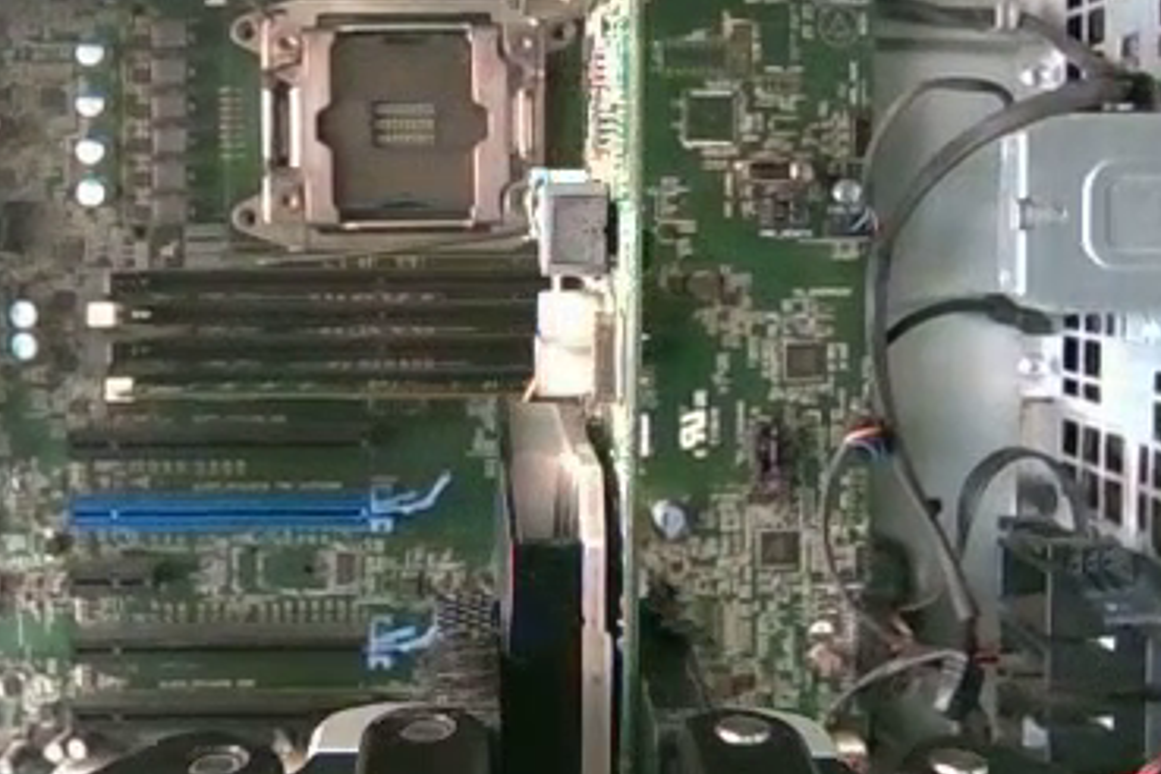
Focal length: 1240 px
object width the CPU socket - 82 mm
